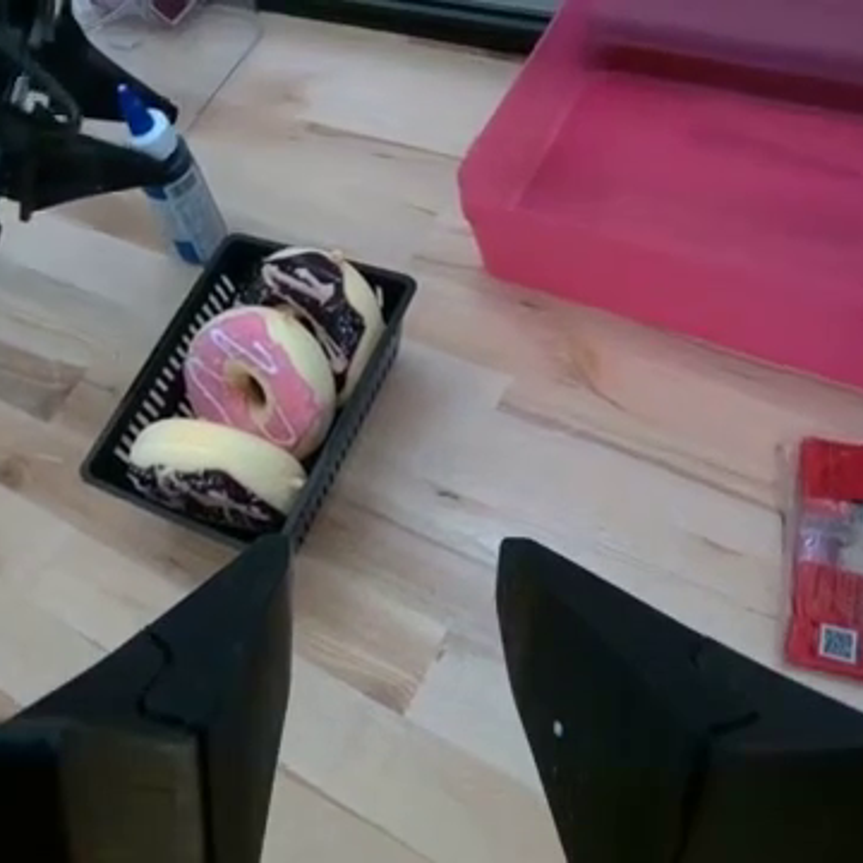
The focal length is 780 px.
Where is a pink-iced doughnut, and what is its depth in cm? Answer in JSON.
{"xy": [257, 363], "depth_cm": 36.7}
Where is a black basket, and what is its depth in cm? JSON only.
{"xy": [157, 394], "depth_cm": 40.0}
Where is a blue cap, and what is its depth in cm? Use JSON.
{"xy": [135, 111], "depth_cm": 42.2}
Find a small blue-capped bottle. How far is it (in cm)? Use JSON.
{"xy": [183, 200], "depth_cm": 43.9}
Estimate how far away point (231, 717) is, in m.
0.07
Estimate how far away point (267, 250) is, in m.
0.42
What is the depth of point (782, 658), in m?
0.32
